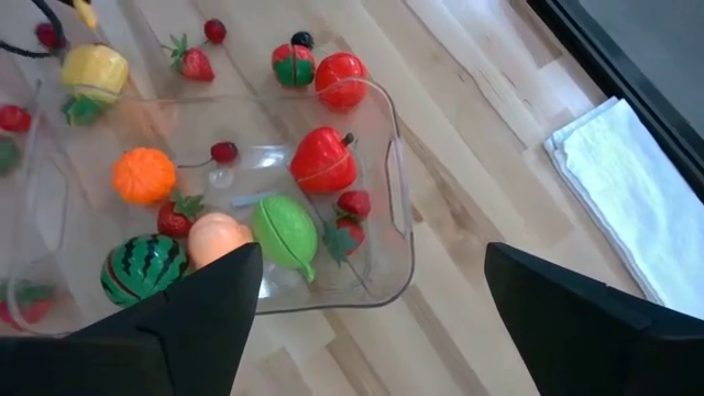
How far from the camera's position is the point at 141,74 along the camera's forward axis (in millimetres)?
370

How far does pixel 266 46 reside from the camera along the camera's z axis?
39.1 centimetres

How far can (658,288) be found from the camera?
35.2cm

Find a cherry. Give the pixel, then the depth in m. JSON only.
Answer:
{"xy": [226, 152], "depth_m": 0.340}

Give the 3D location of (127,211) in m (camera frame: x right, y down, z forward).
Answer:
(-0.209, 0.013, 0.334)

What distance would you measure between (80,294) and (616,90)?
58.5 cm

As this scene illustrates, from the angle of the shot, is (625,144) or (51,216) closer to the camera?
(51,216)

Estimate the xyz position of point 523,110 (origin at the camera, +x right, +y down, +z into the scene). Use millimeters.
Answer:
(194, -97, 400)

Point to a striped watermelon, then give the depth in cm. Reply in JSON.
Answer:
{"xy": [141, 270], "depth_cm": 26.5}

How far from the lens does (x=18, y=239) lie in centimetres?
31.9

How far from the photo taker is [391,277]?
0.341m

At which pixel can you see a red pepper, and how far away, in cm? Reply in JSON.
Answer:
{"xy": [325, 160], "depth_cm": 30.8}

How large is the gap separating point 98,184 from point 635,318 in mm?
401

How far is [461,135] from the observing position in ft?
1.263

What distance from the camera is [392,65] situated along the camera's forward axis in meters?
0.399

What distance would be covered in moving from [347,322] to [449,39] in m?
0.333

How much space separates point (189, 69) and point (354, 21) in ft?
0.622

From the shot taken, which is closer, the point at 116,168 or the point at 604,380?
the point at 604,380

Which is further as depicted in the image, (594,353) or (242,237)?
(242,237)

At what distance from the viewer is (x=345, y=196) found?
0.327 meters
